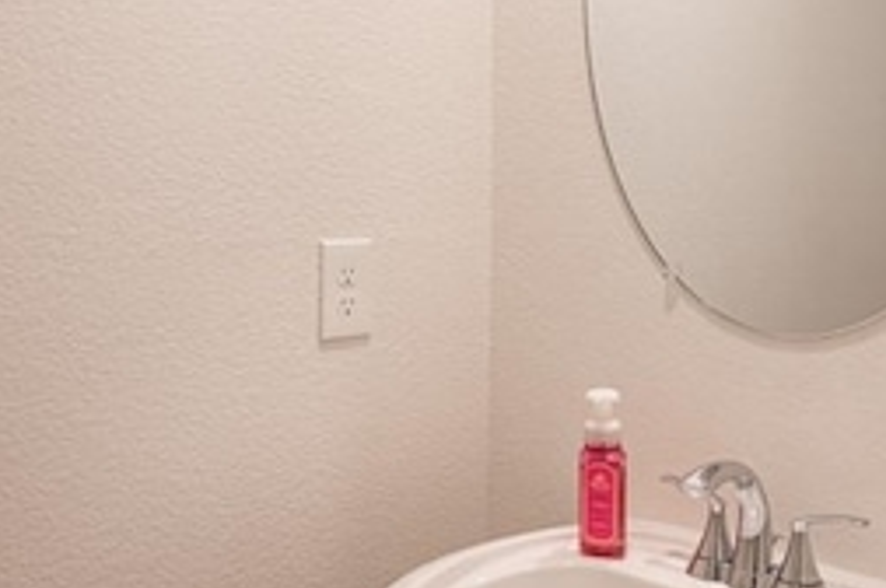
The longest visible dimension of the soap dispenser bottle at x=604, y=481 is 0.17m.
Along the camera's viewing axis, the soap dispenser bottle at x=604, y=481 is 1.26m out.
